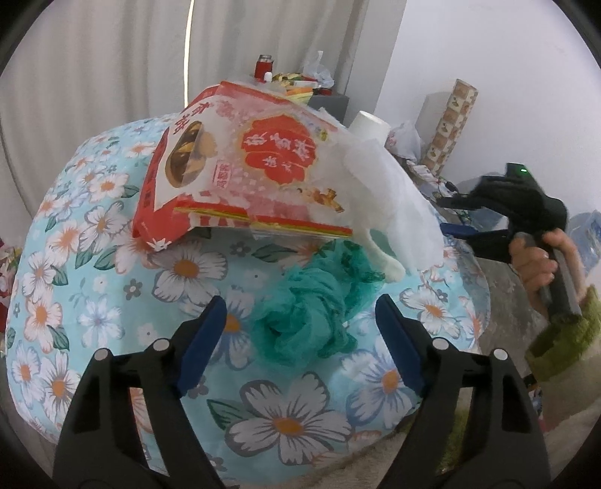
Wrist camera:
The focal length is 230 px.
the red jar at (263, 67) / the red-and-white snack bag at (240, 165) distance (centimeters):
107.9
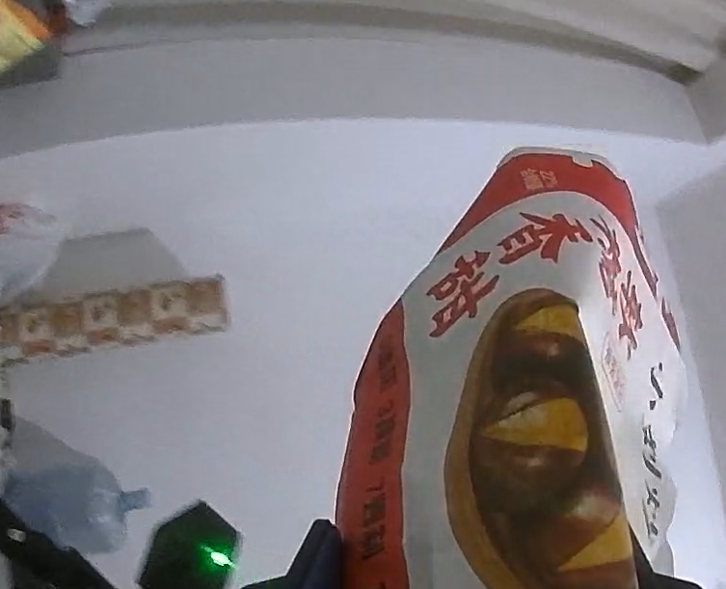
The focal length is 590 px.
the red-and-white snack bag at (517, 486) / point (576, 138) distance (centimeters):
183.0
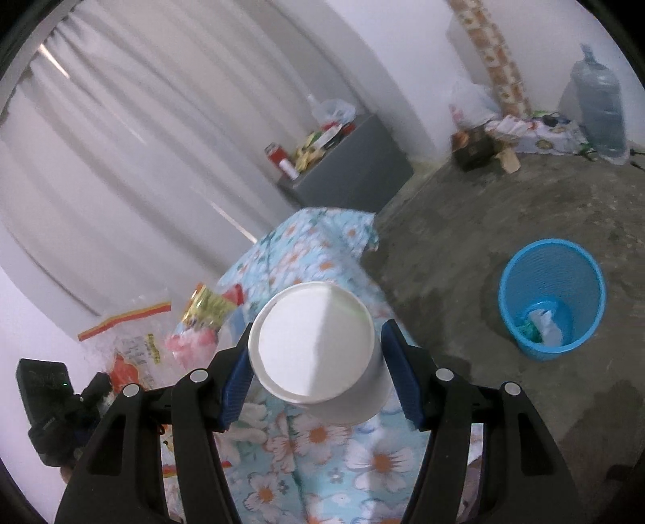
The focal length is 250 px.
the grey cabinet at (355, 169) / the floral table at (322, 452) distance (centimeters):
107.3
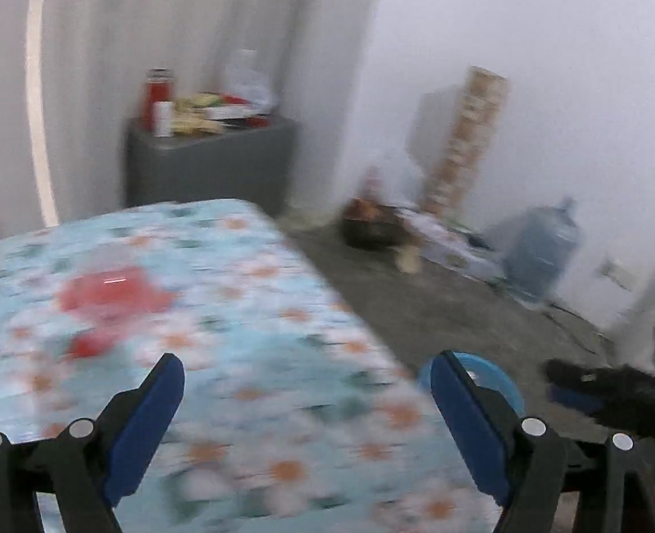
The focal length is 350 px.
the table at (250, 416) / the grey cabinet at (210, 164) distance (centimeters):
87.6
